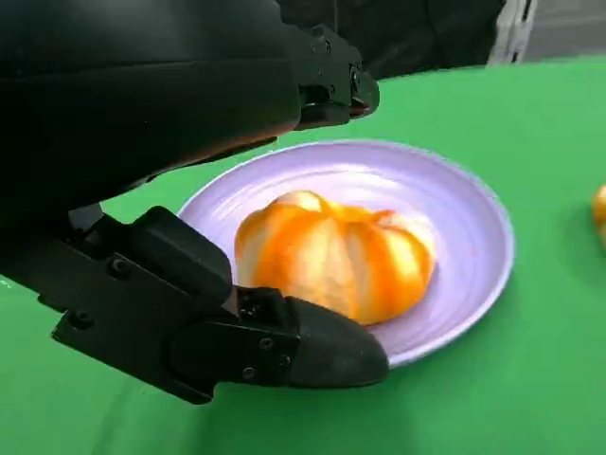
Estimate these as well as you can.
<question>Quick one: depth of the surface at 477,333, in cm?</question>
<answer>About 18.2 centimetres.</answer>
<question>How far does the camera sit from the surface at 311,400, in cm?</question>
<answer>Roughly 16.4 centimetres.</answer>
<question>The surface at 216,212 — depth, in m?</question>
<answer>0.257 metres or so.</answer>
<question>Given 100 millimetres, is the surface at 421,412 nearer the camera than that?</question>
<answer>No</answer>
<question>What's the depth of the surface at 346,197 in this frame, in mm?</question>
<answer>It's 272 millimetres away.</answer>
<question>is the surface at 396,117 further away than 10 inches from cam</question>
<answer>Yes</answer>
